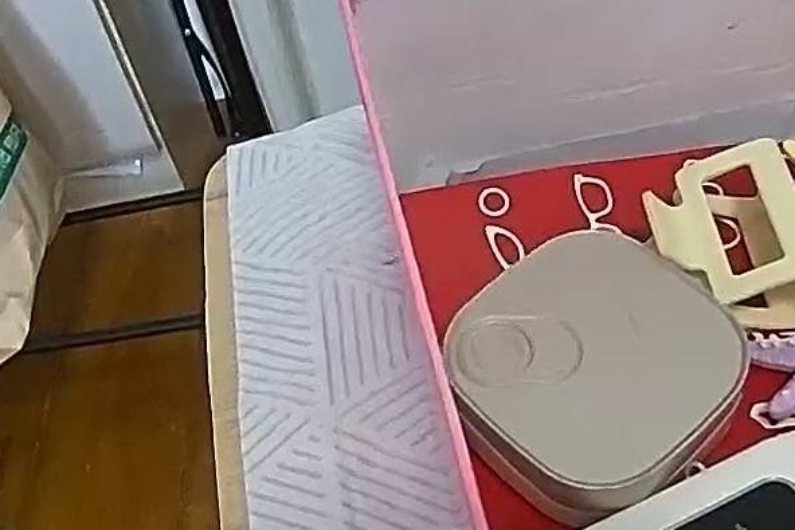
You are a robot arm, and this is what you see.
Does the right side of the frame lie nearer to the beige case at pixel x=596, y=368 than the left side does? Format: JSON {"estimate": "yes"}
Should a planner that only sees the right half of the picture be able to grasp the beige case at pixel x=596, y=368? Format: JSON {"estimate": "yes"}
